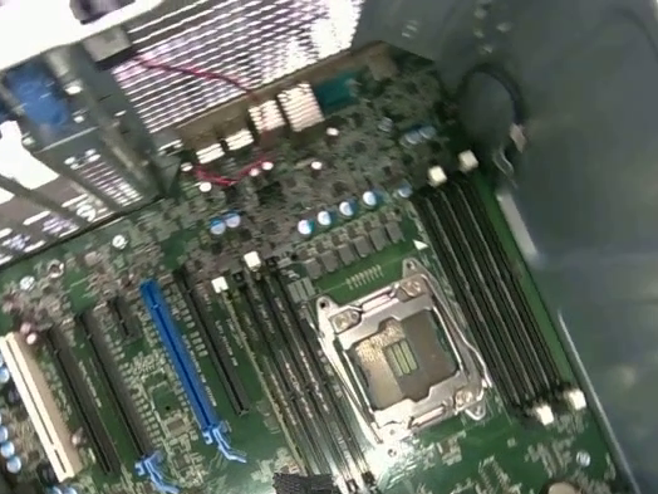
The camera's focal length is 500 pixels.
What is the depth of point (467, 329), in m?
0.294
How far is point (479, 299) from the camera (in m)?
0.292
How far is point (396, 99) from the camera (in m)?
0.297
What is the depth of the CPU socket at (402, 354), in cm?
29.0
